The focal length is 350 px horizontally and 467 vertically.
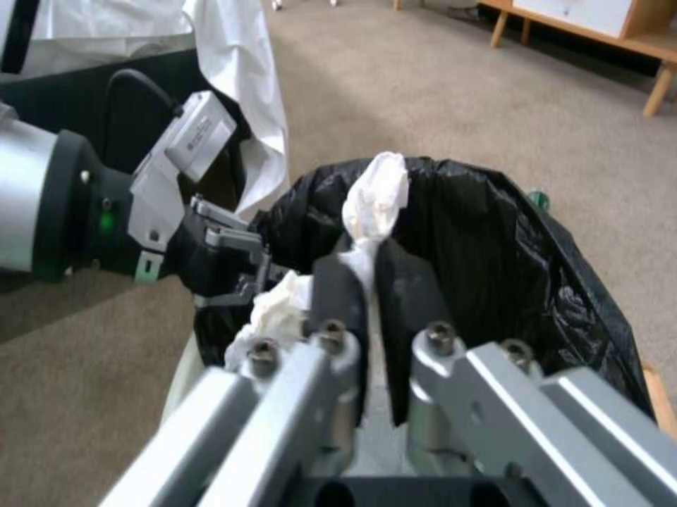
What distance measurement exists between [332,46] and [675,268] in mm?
1465

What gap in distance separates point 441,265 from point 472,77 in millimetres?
1410

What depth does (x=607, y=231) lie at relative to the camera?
0.819 metres

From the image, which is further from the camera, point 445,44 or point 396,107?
point 445,44

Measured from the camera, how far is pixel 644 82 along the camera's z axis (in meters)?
1.385

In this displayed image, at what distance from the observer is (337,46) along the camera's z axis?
170.7 cm

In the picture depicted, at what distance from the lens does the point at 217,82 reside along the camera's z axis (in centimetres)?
58.4

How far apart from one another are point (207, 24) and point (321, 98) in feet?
2.616

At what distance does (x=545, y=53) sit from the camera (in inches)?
63.60

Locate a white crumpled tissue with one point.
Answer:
(377, 190)

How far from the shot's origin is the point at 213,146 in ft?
0.749

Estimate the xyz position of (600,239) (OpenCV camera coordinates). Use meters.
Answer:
(0.616, -0.028, 0.802)

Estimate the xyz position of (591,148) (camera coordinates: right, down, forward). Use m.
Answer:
(0.790, -0.252, 1.065)

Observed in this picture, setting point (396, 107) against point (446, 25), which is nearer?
point (396, 107)

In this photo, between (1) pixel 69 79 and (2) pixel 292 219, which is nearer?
(2) pixel 292 219

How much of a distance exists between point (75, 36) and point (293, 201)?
0.471m

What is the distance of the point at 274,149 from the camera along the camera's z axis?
688mm

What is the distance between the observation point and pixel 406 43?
5.649 feet
